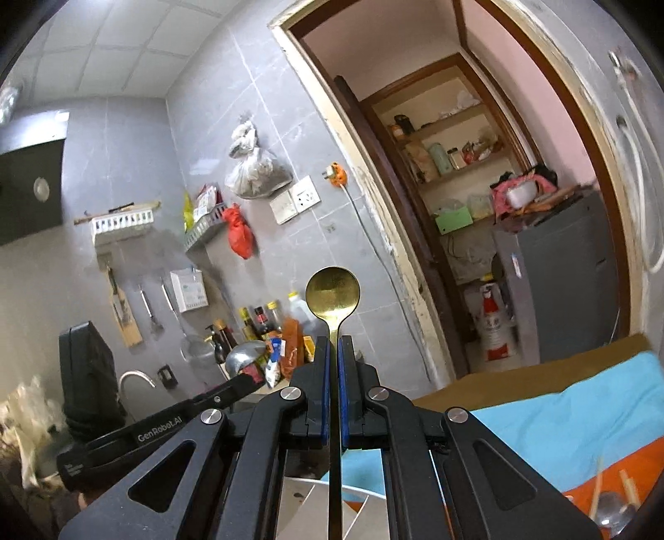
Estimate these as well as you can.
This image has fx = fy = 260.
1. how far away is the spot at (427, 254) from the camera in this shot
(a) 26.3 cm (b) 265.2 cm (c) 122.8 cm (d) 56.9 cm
c
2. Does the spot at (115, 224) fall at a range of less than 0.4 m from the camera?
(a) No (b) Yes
a
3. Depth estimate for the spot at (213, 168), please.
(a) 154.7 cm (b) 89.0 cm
b
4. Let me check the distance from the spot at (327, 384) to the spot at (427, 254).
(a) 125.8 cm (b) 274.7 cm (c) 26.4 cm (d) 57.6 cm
a
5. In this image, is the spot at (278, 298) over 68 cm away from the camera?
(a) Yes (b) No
a
